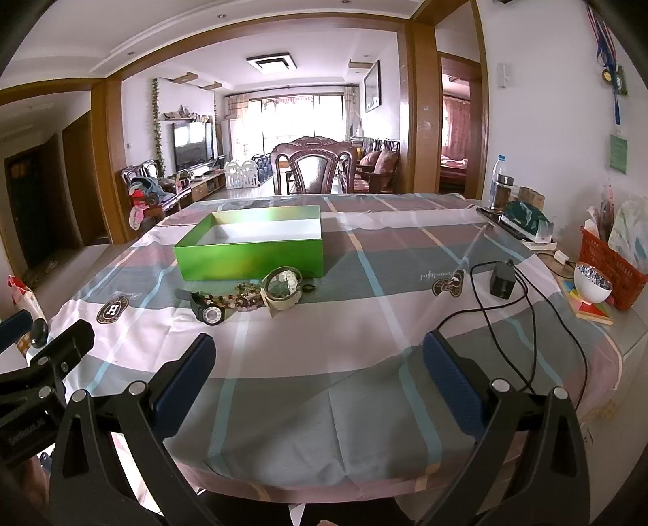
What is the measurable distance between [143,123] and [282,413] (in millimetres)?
4292

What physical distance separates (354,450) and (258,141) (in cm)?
637.7

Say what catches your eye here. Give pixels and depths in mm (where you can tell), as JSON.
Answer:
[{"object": "clear ring", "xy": [282, 287]}, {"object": "small bowl", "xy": [593, 283]}, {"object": "black watch", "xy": [208, 310], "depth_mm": 325}, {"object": "checked cloth", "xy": [365, 324], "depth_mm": 334}, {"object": "open green box", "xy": [250, 253], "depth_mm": 408}, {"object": "red basket", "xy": [608, 263]}]

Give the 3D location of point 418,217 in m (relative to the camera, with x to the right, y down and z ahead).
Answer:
(0.296, -0.140, 0.706)

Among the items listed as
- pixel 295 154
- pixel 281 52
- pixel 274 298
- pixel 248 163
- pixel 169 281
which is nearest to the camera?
pixel 274 298

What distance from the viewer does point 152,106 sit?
106.77 inches

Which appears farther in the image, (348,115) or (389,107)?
(348,115)

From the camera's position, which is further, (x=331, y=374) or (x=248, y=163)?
(x=248, y=163)

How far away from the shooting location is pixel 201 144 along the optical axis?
447.5cm

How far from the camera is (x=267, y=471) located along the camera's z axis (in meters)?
0.160

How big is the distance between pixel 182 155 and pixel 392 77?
3819 mm

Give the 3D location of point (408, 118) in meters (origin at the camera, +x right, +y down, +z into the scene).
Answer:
(0.852, -1.412, 2.023)

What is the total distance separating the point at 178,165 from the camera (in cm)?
379.6

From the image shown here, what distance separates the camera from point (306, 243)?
0.403 meters

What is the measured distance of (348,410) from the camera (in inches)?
8.64

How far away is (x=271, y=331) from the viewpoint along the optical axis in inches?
12.76

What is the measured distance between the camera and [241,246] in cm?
40.1

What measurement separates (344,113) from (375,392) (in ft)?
20.205
